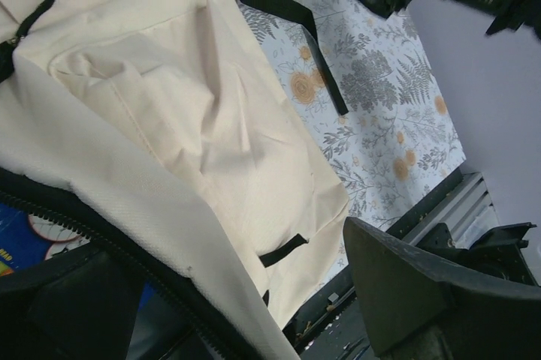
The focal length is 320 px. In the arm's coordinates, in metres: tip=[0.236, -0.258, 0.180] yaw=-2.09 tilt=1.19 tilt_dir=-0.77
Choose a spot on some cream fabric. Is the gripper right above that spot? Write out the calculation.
Cream fabric: pixel (143, 89)
Going straight down, the gripper lands at: (146, 242)
Error right in the picture ~ -0.036 m
Error up in the picture ~ 0.095 m
Picture right, in the arm's axes = (cos(yaw), sin(yaw)) = (cos(-2.09), sin(-2.09)) = (-0.496, -0.868)
Picture up, in the arm's axes = (-sin(yaw), cos(yaw)) = (0.868, -0.496)
Move = error right * picture right + error up * picture up = -0.036 * (-0.496, -0.868) + 0.095 * (0.868, -0.496) = (0.100, -0.016) m
New position = tip + move = (0.236, -0.258) + (0.100, -0.016) = (0.336, -0.274) m
Length of the move = sqrt(0.100**2 + (-0.016)**2) = 0.101 m
Lined up (within 0.02 m)? 0.101 >= 0.02, so no
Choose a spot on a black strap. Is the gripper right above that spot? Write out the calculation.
Black strap: pixel (270, 258)
Going straight down, the gripper lands at: (146, 242)
Error right in the picture ~ 0.078 m
Error up in the picture ~ -0.013 m
Picture right, in the arm's axes = (cos(yaw), sin(yaw)) = (cos(-2.09), sin(-2.09)) = (-0.496, -0.868)
Picture up, in the arm's axes = (-sin(yaw), cos(yaw)) = (0.868, -0.496)
Move = error right * picture right + error up * picture up = 0.078 * (-0.496, -0.868) + (-0.013) * (0.868, -0.496) = (-0.050, -0.061) m
New position = tip + move = (0.236, -0.258) + (-0.050, -0.061) = (0.186, -0.319) m
Length of the move = sqrt((-0.050)**2 + (-0.061)**2) = 0.079 m
Lined up (within 0.02 m)? 0.079 >= 0.02, so no
